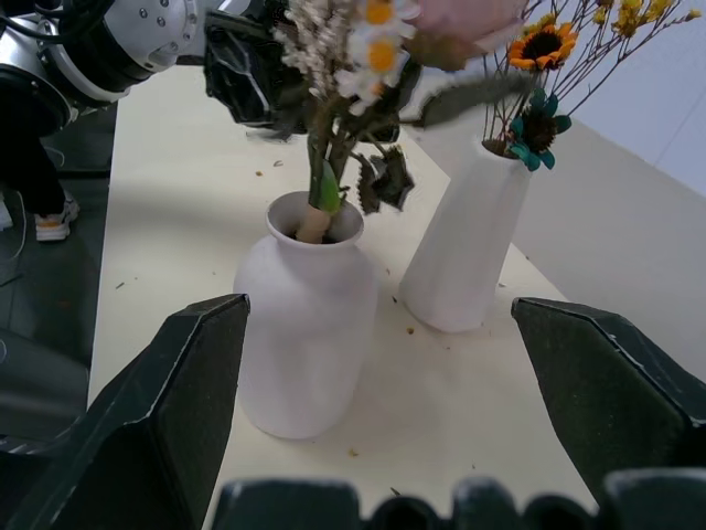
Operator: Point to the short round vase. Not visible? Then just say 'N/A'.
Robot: (307, 315)
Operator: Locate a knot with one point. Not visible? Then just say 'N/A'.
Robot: N/A
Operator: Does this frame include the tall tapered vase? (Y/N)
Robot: Y
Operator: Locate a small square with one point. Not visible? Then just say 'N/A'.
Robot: N/A
